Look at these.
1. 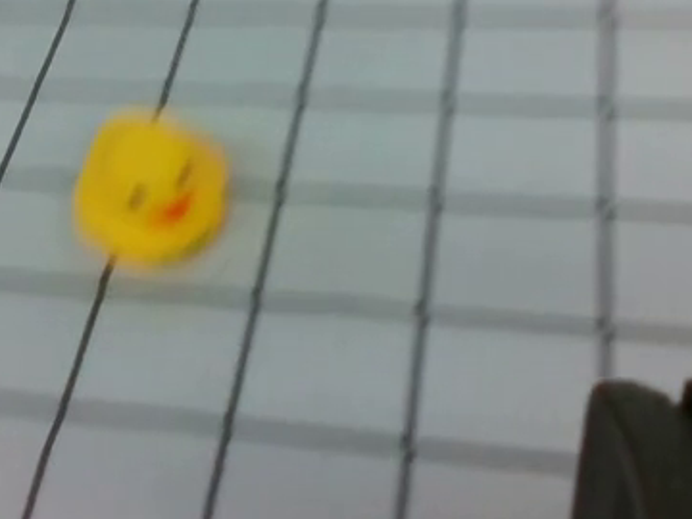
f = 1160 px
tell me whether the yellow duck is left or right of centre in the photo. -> left
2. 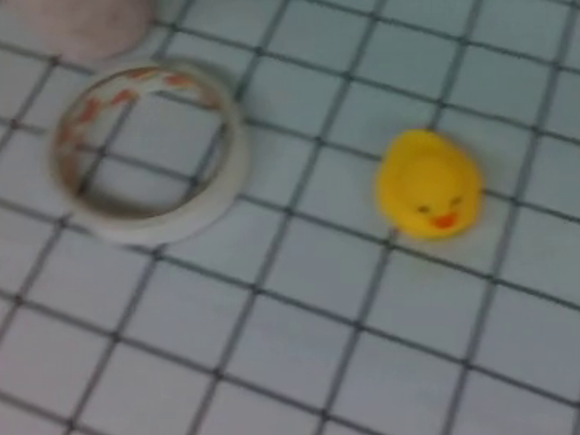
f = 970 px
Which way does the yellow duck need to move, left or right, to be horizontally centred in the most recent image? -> left
